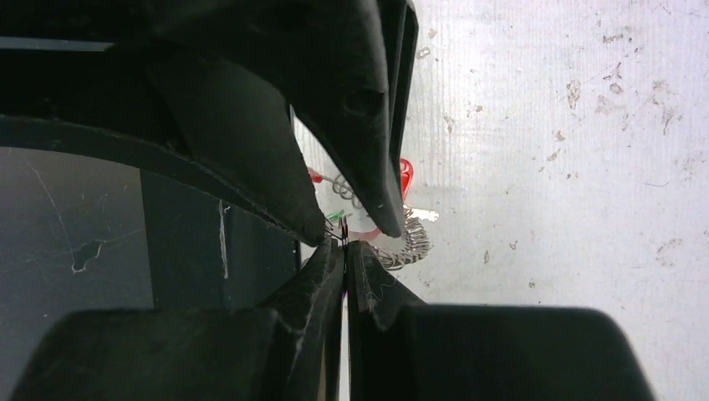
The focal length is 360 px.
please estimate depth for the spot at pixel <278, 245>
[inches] 12.3 inches
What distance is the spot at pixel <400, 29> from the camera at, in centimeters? 10.0 centimeters
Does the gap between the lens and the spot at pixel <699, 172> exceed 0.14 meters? yes
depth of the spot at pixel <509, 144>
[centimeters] 29.2 centimeters
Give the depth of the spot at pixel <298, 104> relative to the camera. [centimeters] 7.2 centimeters
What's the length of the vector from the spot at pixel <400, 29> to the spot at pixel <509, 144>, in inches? 8.8 inches
